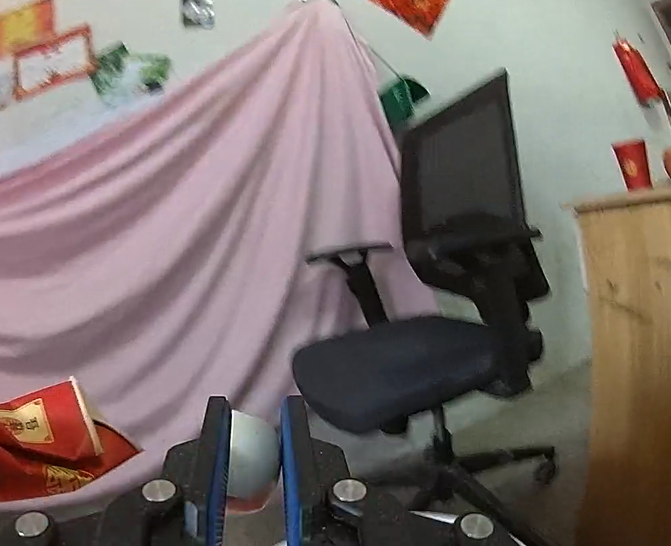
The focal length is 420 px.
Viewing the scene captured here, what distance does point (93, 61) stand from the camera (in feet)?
3.219

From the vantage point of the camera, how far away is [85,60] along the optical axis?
3.195 feet

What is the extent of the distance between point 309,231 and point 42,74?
96.5 cm

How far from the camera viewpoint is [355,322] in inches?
44.32

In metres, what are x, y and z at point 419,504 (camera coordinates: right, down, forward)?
(0.202, 0.484, 0.780)

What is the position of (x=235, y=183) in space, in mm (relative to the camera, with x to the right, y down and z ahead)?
(-258, -237, 1052)

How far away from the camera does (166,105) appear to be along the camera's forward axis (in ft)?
3.337

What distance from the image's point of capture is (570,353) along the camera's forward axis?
1503mm

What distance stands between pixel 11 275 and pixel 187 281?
50.9 centimetres

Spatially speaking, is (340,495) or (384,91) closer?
(340,495)

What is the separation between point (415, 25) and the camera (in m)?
1.327

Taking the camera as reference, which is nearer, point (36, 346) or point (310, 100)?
point (36, 346)

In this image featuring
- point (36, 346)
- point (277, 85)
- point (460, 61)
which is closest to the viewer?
point (36, 346)

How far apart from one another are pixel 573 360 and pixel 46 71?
2.178 m

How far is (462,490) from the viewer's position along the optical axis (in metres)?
0.780

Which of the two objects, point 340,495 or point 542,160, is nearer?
point 340,495

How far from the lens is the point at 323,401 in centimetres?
65.8

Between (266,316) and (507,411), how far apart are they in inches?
37.08

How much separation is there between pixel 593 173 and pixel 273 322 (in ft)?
5.223

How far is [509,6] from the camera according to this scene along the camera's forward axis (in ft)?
4.933

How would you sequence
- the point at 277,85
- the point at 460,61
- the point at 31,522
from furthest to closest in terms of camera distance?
the point at 460,61 → the point at 277,85 → the point at 31,522

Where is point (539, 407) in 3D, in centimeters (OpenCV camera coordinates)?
(75.0, 45.0, 129.6)

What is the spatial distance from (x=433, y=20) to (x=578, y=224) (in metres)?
1.167
